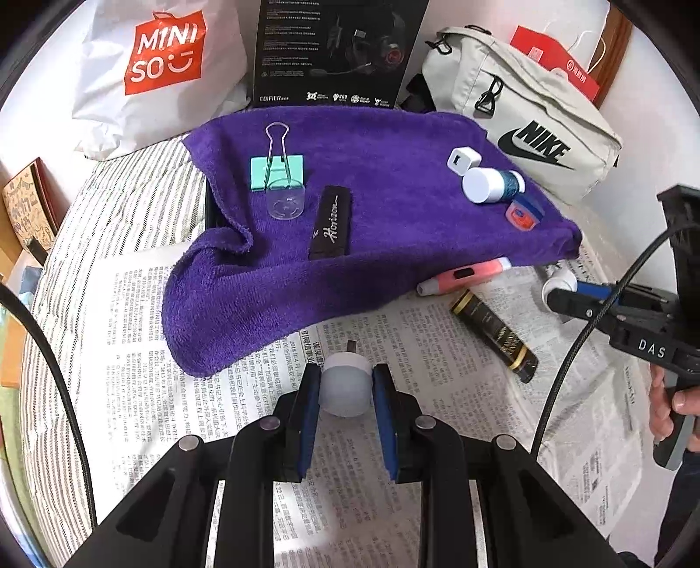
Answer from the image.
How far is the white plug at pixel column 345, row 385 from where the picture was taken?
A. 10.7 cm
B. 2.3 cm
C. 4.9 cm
A
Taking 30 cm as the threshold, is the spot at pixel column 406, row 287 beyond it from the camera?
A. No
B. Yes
A
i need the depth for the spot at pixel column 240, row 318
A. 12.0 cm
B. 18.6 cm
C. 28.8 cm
A
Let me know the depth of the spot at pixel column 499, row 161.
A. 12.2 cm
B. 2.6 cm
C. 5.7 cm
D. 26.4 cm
D
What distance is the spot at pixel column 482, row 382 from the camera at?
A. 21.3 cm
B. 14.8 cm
B
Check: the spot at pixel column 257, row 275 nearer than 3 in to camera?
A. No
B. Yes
A
